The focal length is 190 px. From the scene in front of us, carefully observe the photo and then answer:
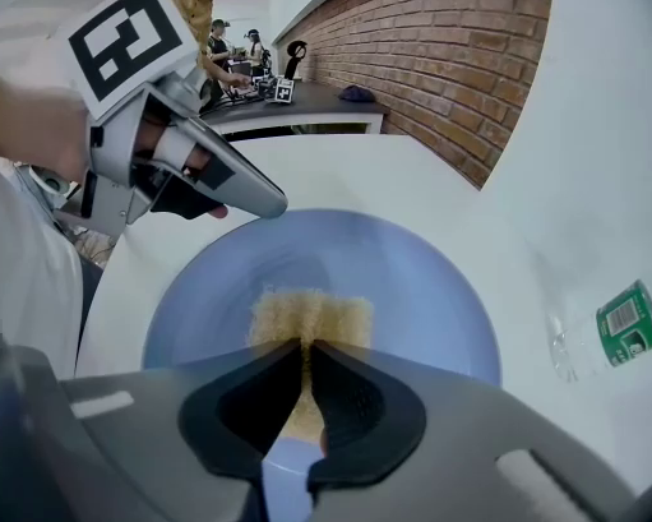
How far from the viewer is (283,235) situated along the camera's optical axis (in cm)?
18.0

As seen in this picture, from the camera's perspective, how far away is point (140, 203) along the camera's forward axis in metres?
0.098

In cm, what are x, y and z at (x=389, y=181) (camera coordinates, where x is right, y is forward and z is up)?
(10.5, 29.0, 12.7)

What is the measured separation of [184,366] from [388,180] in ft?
1.087

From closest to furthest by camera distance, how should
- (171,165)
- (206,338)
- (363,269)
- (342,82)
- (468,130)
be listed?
(171,165)
(206,338)
(363,269)
(468,130)
(342,82)

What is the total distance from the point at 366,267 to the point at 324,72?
5.912 ft

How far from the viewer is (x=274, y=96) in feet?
1.944

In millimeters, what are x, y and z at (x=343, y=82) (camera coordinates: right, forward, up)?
(142, 954, 1153)

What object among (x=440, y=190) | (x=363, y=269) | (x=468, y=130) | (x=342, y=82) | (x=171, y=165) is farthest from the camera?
(x=342, y=82)

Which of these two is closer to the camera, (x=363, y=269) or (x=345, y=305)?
(x=345, y=305)

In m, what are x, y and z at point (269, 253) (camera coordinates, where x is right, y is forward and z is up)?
(-0.053, 0.178, 0.007)

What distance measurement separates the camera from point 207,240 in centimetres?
19.6

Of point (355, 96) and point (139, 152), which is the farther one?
point (355, 96)

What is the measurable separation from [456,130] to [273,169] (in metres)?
0.578

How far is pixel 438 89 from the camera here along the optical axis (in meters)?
0.449

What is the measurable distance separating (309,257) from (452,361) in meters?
0.149

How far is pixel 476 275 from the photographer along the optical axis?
7.64 inches

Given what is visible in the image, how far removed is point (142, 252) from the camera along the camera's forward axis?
6.89 inches

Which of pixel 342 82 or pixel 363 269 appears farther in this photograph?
pixel 342 82

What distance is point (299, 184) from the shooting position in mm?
267

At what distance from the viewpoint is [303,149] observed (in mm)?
333

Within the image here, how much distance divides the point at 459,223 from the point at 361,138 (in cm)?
29.5

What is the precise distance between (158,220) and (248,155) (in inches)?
7.83
